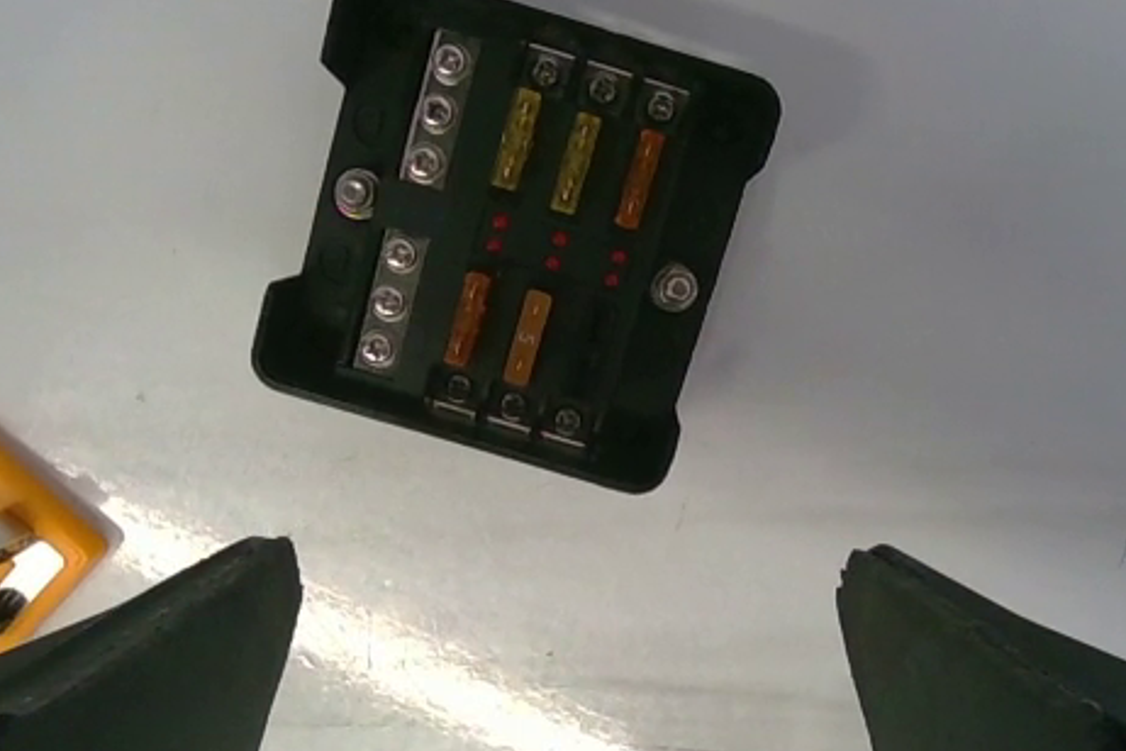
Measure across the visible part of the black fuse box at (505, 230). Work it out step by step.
Physical span ≈ 8.5 cm
Edges: (444, 434), (568, 21)
Span in the image = √((568 − 444)² + (434 − 21)²) = 431 px
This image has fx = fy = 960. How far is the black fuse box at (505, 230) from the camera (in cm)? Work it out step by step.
Distance = focal length × physical span / span in the image = 960 × 8.5 / 431 = 18.9 cm
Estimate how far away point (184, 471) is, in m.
0.233
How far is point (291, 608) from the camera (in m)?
0.150
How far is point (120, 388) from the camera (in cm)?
22.9
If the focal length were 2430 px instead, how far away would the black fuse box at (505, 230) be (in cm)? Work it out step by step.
Distance = focal length × physical span / span in the image = 2430 × 8.5 / 431 = 47.9 cm
